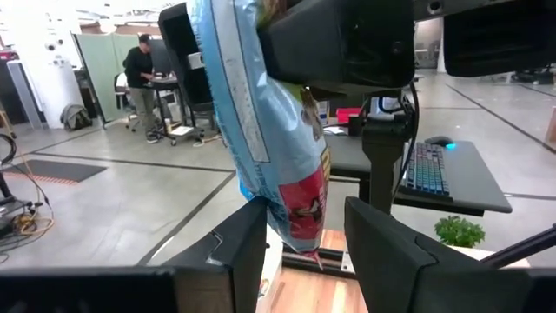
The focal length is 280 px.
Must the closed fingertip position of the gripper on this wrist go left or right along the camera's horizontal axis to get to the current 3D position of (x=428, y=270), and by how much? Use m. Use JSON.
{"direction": "right", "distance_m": 0.020}

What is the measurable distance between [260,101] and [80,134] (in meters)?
6.20

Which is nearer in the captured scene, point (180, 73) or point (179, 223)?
point (180, 73)

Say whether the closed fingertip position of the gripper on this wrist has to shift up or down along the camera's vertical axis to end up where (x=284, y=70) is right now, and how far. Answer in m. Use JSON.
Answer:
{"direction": "up", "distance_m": 0.043}

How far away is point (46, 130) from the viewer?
17.332ft

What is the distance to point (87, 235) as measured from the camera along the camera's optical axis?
7.662ft

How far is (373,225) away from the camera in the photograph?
7.9 centimetres

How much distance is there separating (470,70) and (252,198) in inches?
4.28

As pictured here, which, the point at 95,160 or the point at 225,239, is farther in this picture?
the point at 95,160

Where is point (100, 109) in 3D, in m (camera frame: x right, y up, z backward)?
(-3.223, 0.893, -4.990)

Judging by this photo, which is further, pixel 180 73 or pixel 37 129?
pixel 37 129

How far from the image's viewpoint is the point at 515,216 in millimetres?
2151

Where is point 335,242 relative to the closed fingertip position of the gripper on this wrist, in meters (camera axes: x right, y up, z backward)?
(0.145, -0.215, -0.681)

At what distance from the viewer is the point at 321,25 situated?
0.08 m

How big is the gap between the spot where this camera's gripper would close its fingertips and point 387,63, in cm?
6.7

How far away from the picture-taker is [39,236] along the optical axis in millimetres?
2355

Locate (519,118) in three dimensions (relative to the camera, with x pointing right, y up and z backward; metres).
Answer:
(3.470, 0.587, -4.046)

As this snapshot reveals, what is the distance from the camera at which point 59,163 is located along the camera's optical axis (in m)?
3.86

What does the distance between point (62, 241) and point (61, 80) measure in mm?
3885

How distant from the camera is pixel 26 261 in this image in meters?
2.08

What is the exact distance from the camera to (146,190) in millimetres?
3013

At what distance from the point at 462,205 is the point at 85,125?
20.465ft

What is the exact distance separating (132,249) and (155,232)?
0.23m

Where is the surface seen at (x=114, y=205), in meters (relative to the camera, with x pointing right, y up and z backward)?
(-1.643, -0.460, -2.761)

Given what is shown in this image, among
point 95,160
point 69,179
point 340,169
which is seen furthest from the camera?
point 95,160

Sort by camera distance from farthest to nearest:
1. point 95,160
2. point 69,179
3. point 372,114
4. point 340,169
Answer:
point 95,160 > point 69,179 > point 340,169 > point 372,114

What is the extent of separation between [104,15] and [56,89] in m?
1.54
